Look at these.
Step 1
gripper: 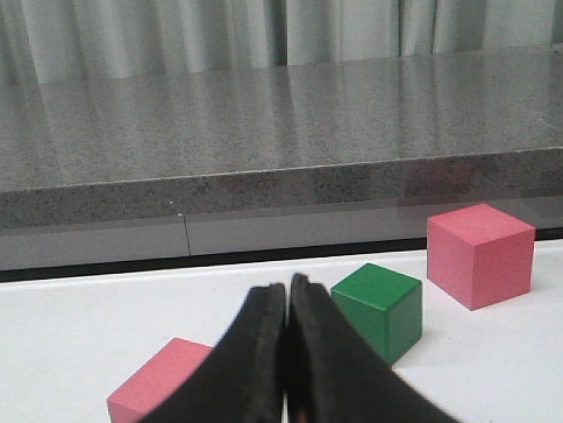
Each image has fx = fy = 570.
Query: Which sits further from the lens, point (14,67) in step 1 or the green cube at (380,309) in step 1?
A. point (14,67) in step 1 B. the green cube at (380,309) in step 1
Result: A.
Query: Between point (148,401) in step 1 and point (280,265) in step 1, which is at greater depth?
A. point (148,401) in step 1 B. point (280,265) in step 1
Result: B.
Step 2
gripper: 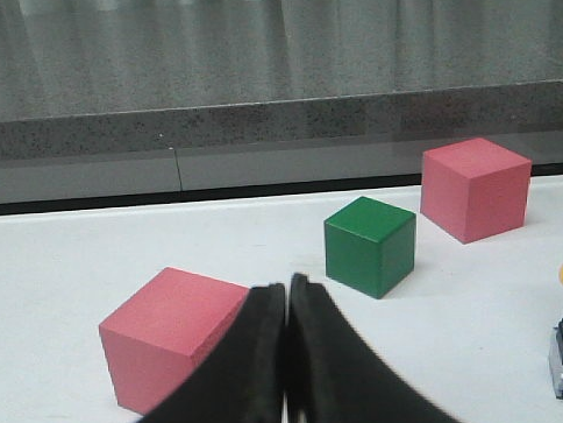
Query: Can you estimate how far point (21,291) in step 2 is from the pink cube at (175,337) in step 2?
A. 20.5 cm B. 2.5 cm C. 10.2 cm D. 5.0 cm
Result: A.
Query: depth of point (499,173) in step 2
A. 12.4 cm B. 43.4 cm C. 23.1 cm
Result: B.
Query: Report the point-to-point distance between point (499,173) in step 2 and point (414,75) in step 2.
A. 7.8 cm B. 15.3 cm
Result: B.
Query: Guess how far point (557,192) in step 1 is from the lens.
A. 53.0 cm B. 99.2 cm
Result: A.
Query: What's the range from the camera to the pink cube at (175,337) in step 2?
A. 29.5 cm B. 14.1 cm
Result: A.
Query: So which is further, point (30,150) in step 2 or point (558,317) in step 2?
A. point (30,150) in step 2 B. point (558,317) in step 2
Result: A.
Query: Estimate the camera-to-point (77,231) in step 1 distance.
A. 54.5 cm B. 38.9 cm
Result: A.
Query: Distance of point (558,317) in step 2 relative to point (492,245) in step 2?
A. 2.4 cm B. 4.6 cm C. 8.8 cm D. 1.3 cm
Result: C.
